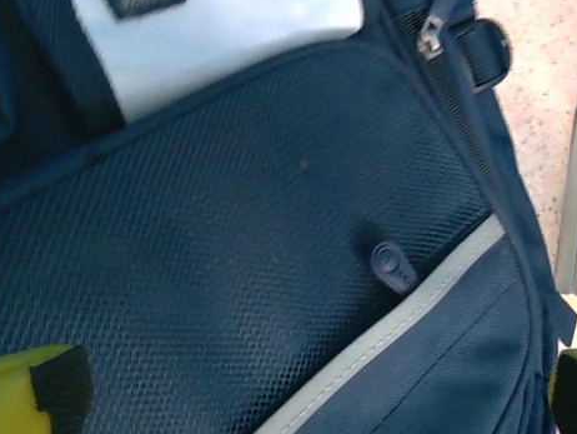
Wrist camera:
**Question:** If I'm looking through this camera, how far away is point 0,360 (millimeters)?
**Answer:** 87

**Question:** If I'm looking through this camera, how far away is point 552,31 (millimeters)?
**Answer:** 341

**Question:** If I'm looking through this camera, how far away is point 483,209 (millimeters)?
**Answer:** 193

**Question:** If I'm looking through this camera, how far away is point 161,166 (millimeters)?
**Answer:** 142

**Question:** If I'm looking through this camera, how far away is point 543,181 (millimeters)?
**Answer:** 321

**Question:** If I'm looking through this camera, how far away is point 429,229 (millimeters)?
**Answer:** 184

